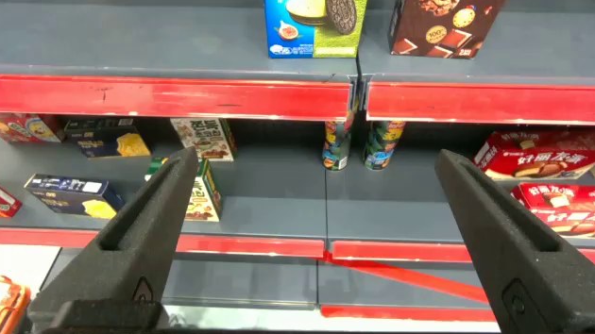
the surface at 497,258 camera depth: 8.8 cm.
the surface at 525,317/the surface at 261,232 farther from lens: The surface at 261,232.
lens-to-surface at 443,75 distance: 30.8 cm.
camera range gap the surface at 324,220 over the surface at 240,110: 28.9 cm.
